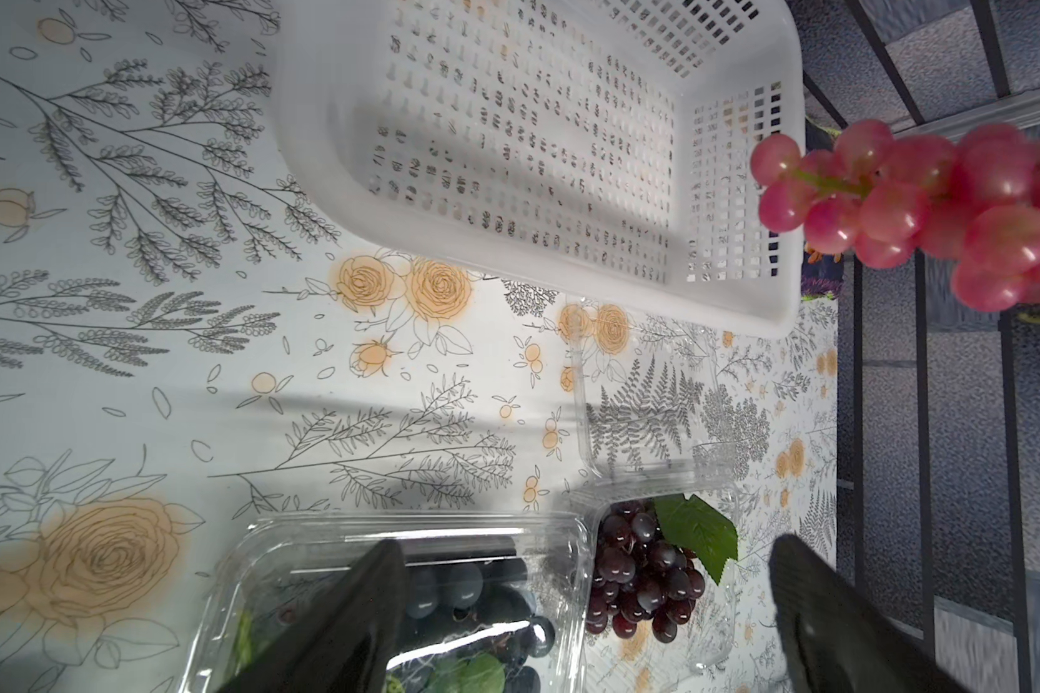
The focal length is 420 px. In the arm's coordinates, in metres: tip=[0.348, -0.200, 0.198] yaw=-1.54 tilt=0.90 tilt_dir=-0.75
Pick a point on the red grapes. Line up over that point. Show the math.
Red grapes: at (990, 236)
Where the gripper would land: (364, 448)
Offset right in the image: about 0.091 m
Offset up in the image: about 0.072 m
Image right, in the arm's axes = (cos(yaw), sin(yaw)) = (cos(-1.54), sin(-1.54)) = (0.031, -1.000)
Image up, in the arm's axes = (-sin(yaw), cos(yaw)) = (1.000, 0.031)
Move = offset right * image right + offset up * image up = 0.091 * (0.031, -1.000) + 0.072 * (1.000, 0.031) = (0.075, -0.089) m
Goal = tip + move = (0.348, -0.200) + (0.075, -0.089) = (0.423, -0.289) m
Distance to move = sqrt(0.075^2 + (-0.089)^2) = 0.116 m
Lined up before moving (within 0.02 m)? 0.116 >= 0.02, so no
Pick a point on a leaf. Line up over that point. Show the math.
Leaf: at (696, 529)
Where the gripper would land: (364, 448)
Offset right in the image: about 0.224 m
Offset up in the image: about -0.076 m
Image right, in the arm's axes = (cos(yaw), sin(yaw)) = (cos(-1.54), sin(-1.54)) = (0.031, -1.000)
Image up, in the arm's axes = (-sin(yaw), cos(yaw)) = (1.000, 0.031)
Move = offset right * image right + offset up * image up = 0.224 * (0.031, -1.000) + (-0.076) * (1.000, 0.031) = (-0.069, -0.226) m
Goal = tip + move = (0.348, -0.200) + (-0.069, -0.226) = (0.279, -0.426) m
Distance to move = sqrt((-0.069)^2 + (-0.226)^2) = 0.236 m
Lined up before moving (within 0.02 m)? 0.236 >= 0.02, so no
